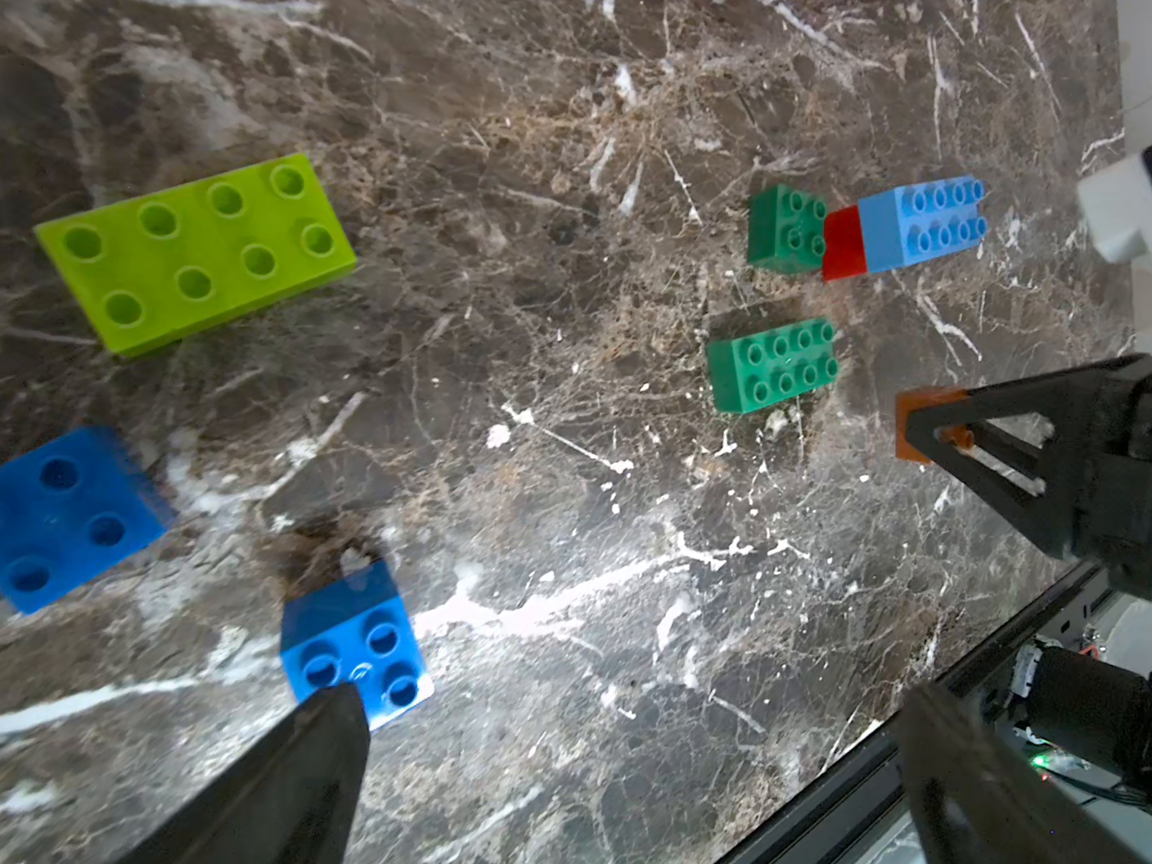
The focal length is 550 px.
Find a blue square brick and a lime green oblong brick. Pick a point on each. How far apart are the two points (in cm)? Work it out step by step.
Blue square brick: at (357, 642), depth ≈ 15.2 cm
Lime green oblong brick: at (195, 251), depth ≈ 14.6 cm
Difference across the image ≈ 10.7 cm
Depth difference = 15.2 - 14.6 = 0.6 cm
Distance = √(difference across the image² + depth difference²) = √(10.7² + 0.6²) = 10.7 cm
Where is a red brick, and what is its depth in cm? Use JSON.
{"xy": [845, 245], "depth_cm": 27.3}
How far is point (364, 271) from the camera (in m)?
0.185
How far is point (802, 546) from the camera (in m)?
0.296
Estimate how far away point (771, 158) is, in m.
0.278
